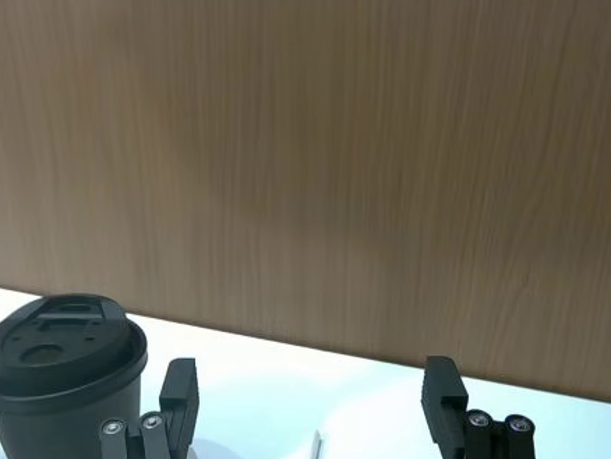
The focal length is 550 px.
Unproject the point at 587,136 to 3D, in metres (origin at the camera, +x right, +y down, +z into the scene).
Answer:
(0.179, -0.059, 0.359)

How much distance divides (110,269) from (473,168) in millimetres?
336

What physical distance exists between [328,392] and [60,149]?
0.314 metres

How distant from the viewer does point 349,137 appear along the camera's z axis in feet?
1.325

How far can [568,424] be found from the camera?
38.8 centimetres

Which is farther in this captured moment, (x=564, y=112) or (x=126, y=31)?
(x=126, y=31)

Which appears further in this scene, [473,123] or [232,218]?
[232,218]

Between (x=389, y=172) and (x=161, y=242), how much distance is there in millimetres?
212

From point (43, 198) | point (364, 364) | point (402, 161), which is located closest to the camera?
point (402, 161)

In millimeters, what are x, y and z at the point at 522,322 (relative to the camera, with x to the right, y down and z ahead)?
(162, 70, 415)

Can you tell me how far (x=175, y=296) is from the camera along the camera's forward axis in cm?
50.0

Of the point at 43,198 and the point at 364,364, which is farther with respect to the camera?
the point at 43,198

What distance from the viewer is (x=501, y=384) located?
17.03 inches

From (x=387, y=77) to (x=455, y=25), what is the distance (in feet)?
0.174

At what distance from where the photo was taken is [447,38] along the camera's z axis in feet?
1.190

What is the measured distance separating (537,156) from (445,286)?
11.5cm

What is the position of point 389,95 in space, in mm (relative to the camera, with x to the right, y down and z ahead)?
(58, -92, 386)

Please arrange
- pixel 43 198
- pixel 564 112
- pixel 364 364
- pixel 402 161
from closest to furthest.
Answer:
1. pixel 564 112
2. pixel 402 161
3. pixel 364 364
4. pixel 43 198

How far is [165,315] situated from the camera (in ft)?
1.679

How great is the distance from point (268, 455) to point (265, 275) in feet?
0.519

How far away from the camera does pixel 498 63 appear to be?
0.359 metres

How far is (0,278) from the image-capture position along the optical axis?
1.838 feet

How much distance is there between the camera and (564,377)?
0.420m
